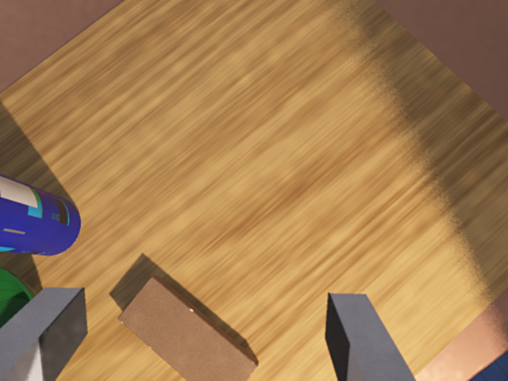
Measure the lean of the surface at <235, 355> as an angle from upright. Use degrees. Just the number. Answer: 90
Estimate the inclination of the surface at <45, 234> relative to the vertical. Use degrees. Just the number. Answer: 0
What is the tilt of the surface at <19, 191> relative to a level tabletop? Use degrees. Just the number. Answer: 90
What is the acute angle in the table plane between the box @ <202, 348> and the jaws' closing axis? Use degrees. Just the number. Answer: 37
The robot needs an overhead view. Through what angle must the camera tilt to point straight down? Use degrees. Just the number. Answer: 13
